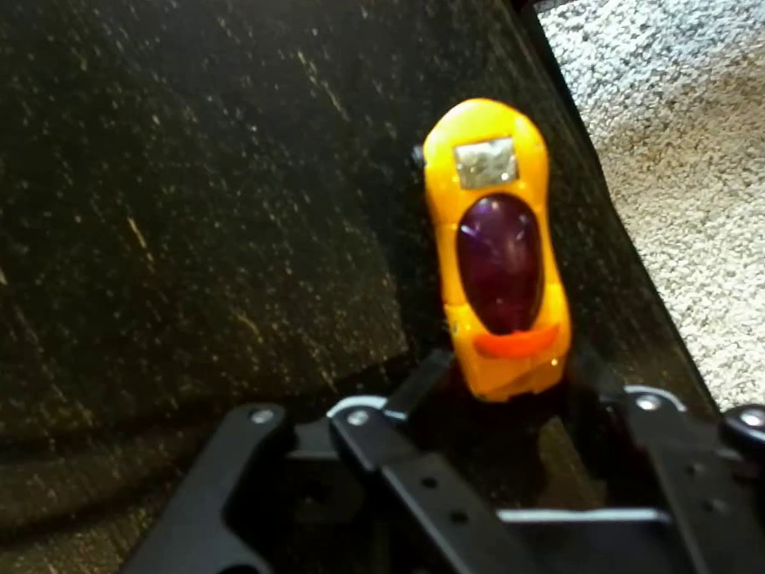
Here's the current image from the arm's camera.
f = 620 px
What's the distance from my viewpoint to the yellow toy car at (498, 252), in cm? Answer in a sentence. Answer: Relative to the camera, the yellow toy car at (498, 252) sits at a depth of 14.0 centimeters.
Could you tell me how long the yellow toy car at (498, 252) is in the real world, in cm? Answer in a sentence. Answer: The length of the yellow toy car at (498, 252) is about 7.1 centimeters.
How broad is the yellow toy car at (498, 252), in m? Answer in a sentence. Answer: The physical width of the yellow toy car at (498, 252) comes out to 0.026 meters.
